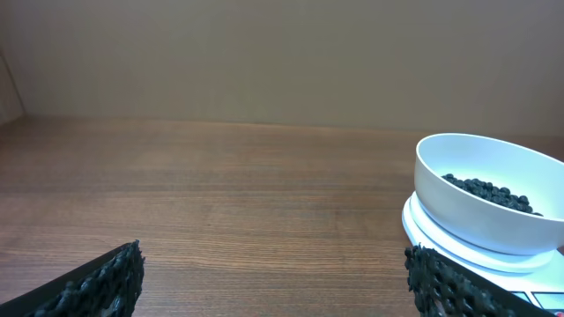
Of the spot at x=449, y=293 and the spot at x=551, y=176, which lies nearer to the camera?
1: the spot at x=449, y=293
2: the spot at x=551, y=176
1
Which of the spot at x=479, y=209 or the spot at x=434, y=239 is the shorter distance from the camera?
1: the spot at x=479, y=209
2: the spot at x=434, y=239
1
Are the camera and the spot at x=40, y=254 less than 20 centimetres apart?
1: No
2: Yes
1
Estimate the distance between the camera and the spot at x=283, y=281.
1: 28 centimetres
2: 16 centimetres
1
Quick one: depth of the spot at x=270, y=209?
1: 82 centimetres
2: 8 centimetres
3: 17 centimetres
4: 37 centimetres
4
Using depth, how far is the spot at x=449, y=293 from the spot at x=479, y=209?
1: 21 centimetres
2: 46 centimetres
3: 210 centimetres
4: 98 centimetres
1
